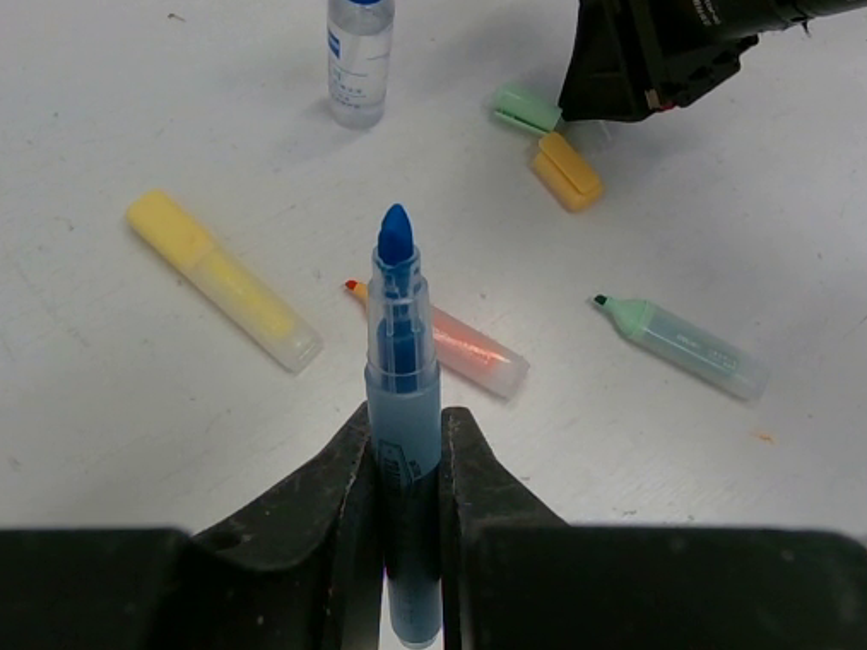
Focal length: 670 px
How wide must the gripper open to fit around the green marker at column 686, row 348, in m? ~0.02 metres
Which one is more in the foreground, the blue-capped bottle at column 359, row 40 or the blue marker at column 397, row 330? The blue marker
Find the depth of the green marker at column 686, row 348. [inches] ~14 inches
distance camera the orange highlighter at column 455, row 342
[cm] ~34 centimetres
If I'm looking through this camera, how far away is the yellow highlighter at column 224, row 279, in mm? ~331 millimetres
